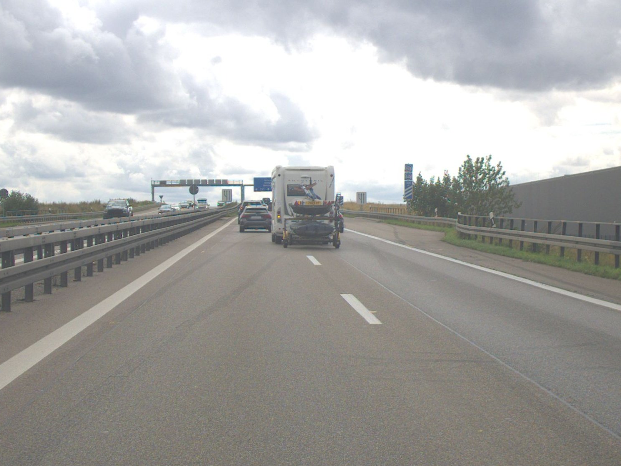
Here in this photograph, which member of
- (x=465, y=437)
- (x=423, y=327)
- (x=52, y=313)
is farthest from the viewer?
(x=52, y=313)

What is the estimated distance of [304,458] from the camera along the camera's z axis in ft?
28.1

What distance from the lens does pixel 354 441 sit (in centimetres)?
913

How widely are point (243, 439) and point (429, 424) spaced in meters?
1.45

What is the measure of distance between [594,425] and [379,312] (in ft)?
32.6

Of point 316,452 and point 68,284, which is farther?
point 68,284

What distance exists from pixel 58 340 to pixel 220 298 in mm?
6918

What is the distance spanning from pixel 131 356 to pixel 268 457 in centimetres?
564

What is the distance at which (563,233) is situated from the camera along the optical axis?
41317 mm

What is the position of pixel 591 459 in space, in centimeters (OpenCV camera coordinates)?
(169, 135, 863)

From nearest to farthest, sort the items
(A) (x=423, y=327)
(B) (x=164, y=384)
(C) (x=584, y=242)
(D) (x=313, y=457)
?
(D) (x=313, y=457) < (B) (x=164, y=384) < (A) (x=423, y=327) < (C) (x=584, y=242)

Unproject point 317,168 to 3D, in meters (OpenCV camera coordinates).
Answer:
(0.24, -2.30, 51.65)

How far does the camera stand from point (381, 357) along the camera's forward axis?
557 inches

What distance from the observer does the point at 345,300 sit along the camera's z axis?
22164 millimetres

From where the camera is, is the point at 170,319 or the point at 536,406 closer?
the point at 536,406

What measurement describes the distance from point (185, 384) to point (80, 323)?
597 cm

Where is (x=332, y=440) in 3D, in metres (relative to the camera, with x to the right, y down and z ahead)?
(0.14, 1.33, 9.22)

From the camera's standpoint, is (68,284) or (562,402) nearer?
(562,402)

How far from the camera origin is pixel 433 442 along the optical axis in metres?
9.28

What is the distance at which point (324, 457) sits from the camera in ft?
28.3

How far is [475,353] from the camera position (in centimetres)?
1462

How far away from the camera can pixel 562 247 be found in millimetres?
41979

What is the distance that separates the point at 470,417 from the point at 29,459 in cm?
343
